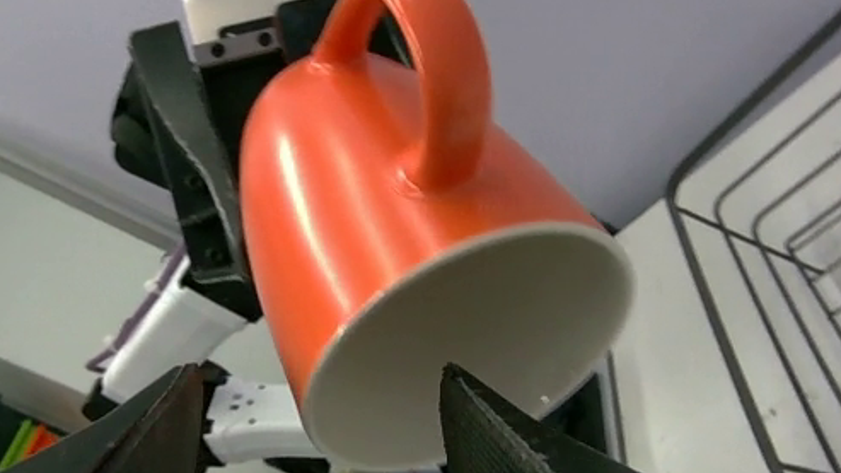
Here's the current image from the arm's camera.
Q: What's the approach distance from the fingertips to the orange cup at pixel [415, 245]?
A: approx. 0.7 cm
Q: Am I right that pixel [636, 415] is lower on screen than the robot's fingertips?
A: yes
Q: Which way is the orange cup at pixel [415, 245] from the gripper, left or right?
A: right
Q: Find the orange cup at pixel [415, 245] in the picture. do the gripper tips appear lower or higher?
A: lower
